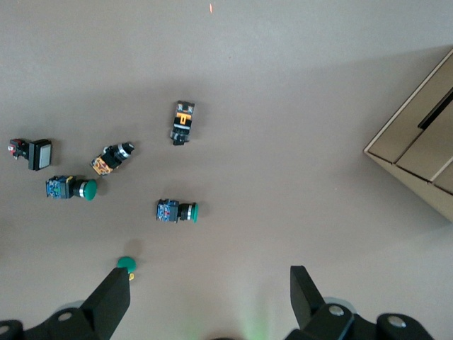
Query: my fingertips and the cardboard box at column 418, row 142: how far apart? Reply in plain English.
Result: From the fingertips, the distance to the cardboard box at column 418, row 142 comes to 43.8cm.
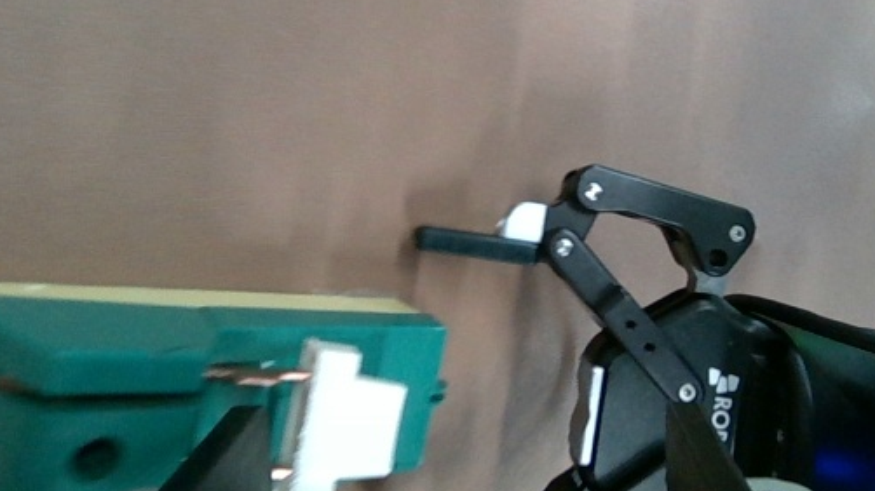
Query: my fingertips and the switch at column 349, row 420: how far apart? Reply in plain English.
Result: From the fingertips, the distance to the switch at column 349, row 420 comes to 2.9cm.
